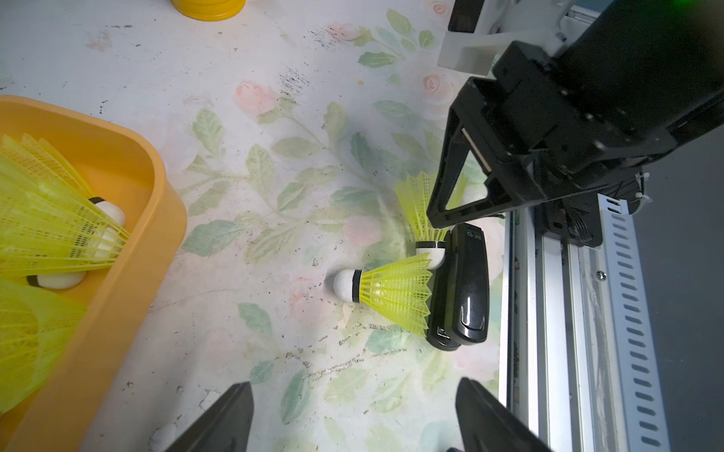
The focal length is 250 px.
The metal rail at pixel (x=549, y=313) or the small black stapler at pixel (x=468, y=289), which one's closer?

The small black stapler is closest.

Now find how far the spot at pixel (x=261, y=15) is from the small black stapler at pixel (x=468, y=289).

Looks like 0.391 metres.

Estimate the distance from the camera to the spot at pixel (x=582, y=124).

The camera is 0.103 metres from the spot at pixel (x=582, y=124).

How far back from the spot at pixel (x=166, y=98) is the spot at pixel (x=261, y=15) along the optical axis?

0.057 metres behind.

